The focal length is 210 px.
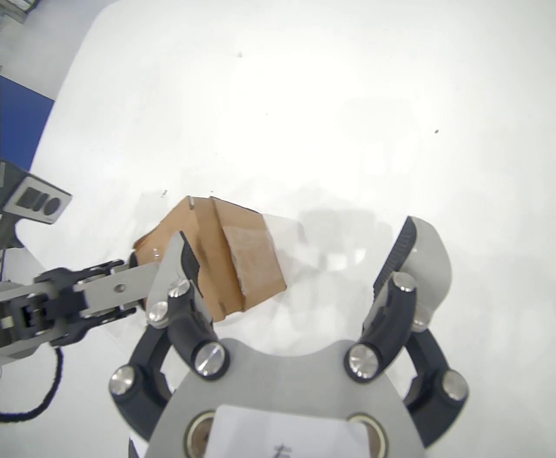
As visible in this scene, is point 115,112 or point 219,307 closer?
point 219,307

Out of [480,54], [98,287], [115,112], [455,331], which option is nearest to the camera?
[98,287]

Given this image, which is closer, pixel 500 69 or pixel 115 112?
pixel 500 69

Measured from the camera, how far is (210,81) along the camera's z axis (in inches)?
10.94

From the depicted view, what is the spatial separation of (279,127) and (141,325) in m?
0.303

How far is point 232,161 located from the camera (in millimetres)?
245

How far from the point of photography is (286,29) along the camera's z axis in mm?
249

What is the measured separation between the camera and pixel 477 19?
179mm

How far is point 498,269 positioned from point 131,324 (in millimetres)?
397

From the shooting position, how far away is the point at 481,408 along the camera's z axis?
0.140m

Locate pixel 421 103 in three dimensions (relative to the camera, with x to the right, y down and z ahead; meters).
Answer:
(0.126, -0.108, 0.187)

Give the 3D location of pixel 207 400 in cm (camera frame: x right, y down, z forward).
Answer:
(-1.9, 4.6, 5.0)

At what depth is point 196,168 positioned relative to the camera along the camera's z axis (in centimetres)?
26.3

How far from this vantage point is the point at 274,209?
0.718ft

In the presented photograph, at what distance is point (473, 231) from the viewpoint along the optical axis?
0.161 m

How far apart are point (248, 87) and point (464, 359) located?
0.344m

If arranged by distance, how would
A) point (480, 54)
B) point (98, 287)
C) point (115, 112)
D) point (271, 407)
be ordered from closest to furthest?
1. point (271, 407)
2. point (98, 287)
3. point (480, 54)
4. point (115, 112)

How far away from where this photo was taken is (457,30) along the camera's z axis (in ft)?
0.604

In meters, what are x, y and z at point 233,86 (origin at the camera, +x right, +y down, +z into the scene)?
(-0.065, -0.173, 0.262)

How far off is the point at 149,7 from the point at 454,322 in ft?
2.232

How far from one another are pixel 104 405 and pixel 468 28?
635 mm

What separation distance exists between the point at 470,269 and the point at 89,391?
50.9cm

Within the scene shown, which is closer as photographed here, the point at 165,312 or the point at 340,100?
the point at 165,312
